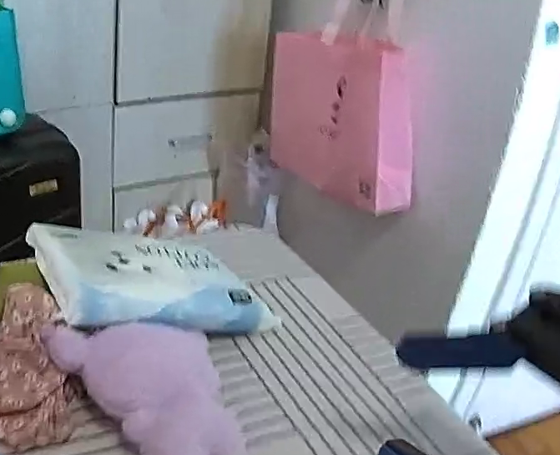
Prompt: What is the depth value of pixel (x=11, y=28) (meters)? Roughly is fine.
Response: about 0.83 m

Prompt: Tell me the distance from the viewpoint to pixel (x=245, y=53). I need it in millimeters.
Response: about 1286 mm

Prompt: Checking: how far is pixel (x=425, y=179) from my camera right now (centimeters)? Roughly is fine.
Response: about 98 cm

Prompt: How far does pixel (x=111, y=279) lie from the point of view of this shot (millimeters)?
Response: about 342 mm

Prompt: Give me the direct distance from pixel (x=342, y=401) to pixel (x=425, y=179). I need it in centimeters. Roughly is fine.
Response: about 67 cm

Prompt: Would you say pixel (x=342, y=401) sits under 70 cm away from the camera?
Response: yes

